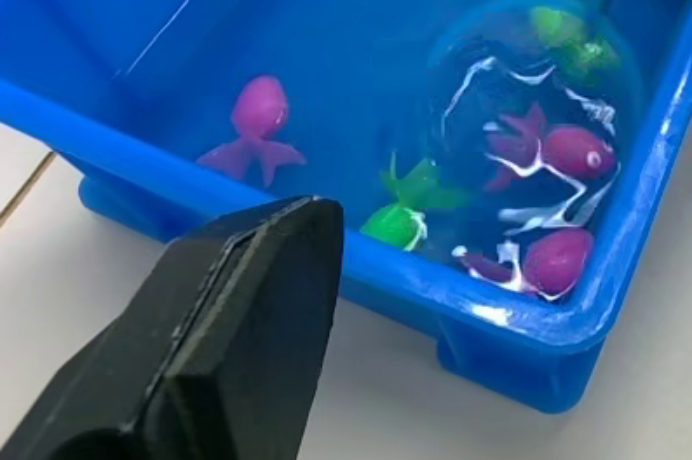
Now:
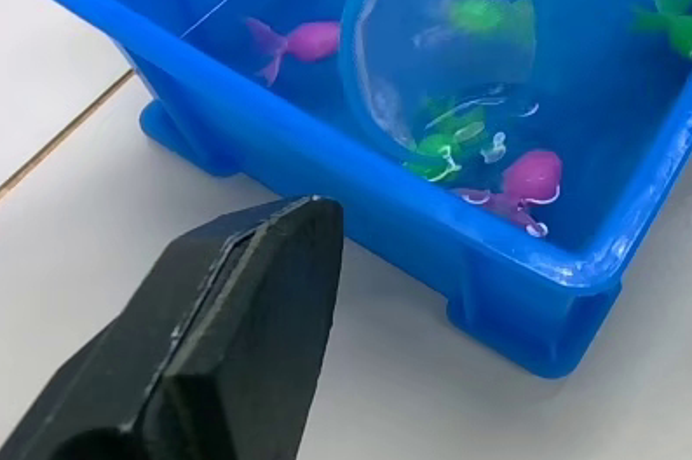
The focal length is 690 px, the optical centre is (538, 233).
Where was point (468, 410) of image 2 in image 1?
[473, 456]
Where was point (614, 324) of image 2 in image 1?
[615, 341]
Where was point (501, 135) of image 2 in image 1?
moved
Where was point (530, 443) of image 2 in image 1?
out of view
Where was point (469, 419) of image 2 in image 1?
out of view
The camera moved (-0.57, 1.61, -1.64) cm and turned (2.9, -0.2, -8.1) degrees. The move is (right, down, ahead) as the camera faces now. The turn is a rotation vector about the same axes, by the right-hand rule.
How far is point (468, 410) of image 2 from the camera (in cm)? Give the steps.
Same point in image 1: (473, 456)
Lens distortion: small
With the camera's turn undone = (473, 456) rotated by (-2.9, 0.2, 8.1) degrees = (441, 484)
Parallax in y = 484 - 410 = 74 px
Pixels from centre = 484 - 233 = 251 px
Depth = (focal length × move down - pixels from centre × move ahead) / parallax = (690 × 1.61 - 251 × (-1.64)) / 74 = (1110.9 - (-411.64)) / 74 = 1522.54 / 74 = 20.6 cm
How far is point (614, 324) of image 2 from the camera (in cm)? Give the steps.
Same point in image 1: (615, 341)
Lens distortion: small
With the camera's turn undone = (615, 341) rotated by (-2.9, 0.2, 8.1) degrees = (600, 387)
Parallax in y = 387 - 324 = 63 px
Pixels from centre = 387 - 233 = 154 px
Depth = (focal length × move down - pixels from centre × move ahead) / parallax = (690 × 1.61 - 154 × (-1.64)) / 63 = (1110.9 - (-252.56)) / 63 = 1363.46 / 63 = 21.6 cm
